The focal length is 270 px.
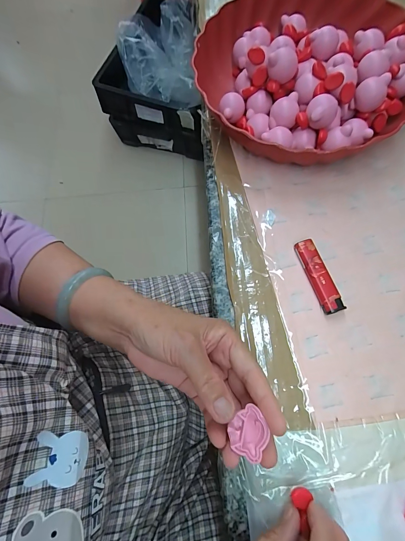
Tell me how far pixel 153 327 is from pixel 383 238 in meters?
0.245

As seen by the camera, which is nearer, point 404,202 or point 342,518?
point 342,518

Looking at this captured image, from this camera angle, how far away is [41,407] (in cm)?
17.7

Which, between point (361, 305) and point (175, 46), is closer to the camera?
point (361, 305)

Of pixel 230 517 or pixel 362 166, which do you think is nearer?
pixel 230 517

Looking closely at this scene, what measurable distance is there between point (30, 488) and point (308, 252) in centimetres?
27.6

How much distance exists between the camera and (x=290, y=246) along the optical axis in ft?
0.917

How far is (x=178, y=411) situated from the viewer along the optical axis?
1.106ft

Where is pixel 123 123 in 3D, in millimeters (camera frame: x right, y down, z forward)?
(-336, -622, 1207)

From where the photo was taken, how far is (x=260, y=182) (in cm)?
30.9

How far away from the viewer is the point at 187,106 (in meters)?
1.087

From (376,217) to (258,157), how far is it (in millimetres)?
143

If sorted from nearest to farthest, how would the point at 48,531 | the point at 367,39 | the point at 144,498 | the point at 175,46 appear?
1. the point at 48,531
2. the point at 144,498
3. the point at 367,39
4. the point at 175,46

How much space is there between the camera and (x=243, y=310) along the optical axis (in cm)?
26.1

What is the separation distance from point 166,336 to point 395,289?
22.2cm

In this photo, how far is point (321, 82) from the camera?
0.927 ft

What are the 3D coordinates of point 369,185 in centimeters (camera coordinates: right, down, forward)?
(18.3, -9.2, 29.9)

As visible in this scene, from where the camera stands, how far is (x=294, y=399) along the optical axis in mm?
232

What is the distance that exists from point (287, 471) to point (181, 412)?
0.522ft

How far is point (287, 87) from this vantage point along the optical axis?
0.991 feet

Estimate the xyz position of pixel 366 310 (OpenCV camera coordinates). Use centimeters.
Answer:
(15.5, 3.8, 25.3)

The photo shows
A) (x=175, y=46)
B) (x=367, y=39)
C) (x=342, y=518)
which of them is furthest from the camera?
(x=175, y=46)

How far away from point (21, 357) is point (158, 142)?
1.236 m
